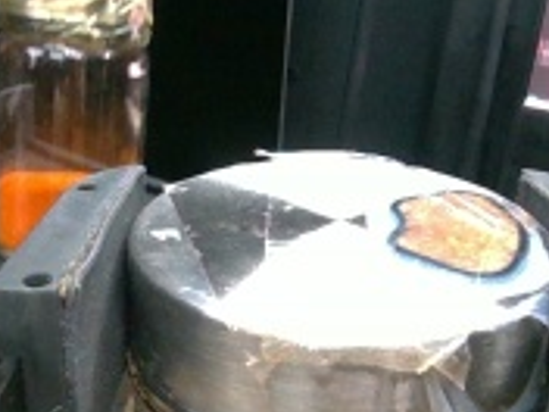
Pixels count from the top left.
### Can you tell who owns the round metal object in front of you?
No, I can't tell who owns it just from looking at it.

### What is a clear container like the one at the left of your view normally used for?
A clear container like that is normally used for holding and storing things while keeping them visible.

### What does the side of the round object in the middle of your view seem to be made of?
Shiny, silvery metal

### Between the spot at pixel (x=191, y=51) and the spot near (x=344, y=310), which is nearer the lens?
The spot near (x=344, y=310)

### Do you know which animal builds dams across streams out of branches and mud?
Beavers build dams across streams out of branches and mud.

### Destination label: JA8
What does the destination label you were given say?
It says JA8.

